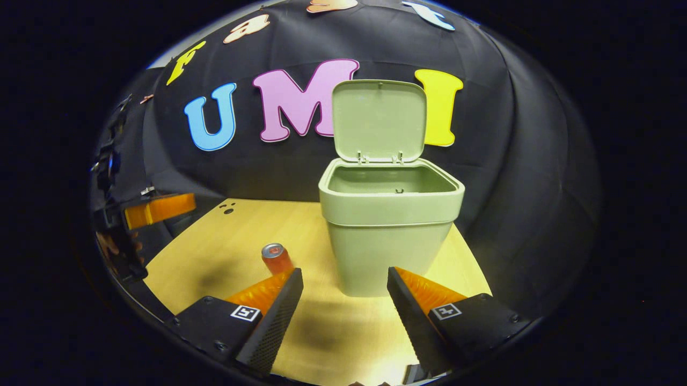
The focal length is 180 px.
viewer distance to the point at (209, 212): 72 cm
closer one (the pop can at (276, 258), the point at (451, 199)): The point at (451, 199)
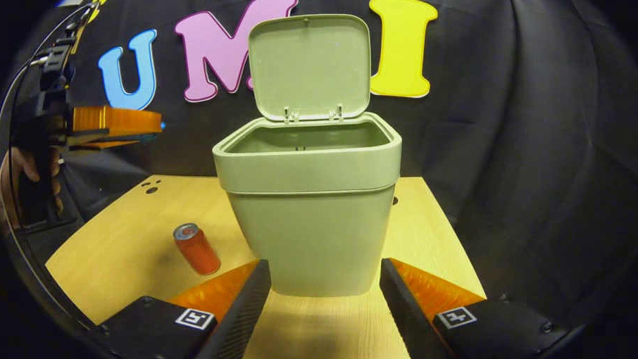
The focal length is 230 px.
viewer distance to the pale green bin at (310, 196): 23 cm
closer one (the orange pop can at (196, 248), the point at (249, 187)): The point at (249, 187)
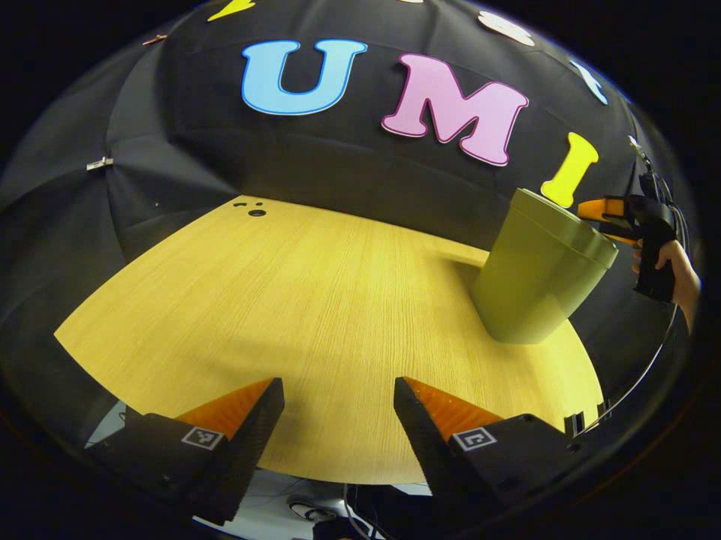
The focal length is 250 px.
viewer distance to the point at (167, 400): 18 cm
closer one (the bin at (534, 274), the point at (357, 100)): The bin at (534, 274)
